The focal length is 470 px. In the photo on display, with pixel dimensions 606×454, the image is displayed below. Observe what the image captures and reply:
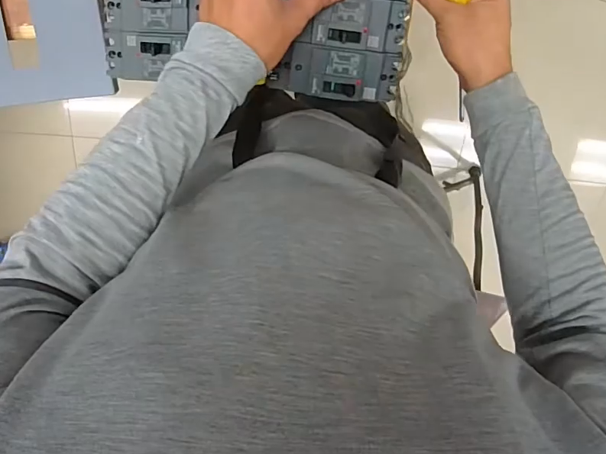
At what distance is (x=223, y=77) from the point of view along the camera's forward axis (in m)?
0.326

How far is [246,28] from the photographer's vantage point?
0.320 m

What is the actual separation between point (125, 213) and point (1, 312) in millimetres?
116

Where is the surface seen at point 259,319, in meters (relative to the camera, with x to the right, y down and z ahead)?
(-0.020, 0.044, 0.219)

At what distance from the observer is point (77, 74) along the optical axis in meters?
0.537

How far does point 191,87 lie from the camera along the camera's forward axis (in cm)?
32.2

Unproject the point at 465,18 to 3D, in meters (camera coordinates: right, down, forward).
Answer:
(0.137, -0.171, 0.350)

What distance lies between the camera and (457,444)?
0.183 meters

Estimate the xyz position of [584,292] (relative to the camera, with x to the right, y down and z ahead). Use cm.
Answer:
(21.3, 5.5, 31.1)

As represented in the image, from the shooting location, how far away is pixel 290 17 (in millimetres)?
341

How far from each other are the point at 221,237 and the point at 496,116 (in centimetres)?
23.6

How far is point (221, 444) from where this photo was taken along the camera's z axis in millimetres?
165

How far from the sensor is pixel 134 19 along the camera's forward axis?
0.387m

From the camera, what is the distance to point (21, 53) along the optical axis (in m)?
0.526
